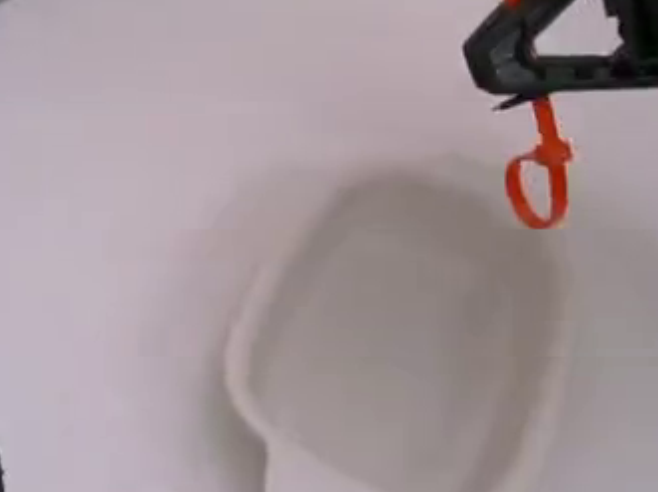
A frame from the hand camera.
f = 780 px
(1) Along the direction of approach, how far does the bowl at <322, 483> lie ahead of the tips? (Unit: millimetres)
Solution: Still 145 mm.
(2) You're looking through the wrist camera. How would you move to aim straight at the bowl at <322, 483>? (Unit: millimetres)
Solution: Adjust 22 mm to the left and 165 mm down.
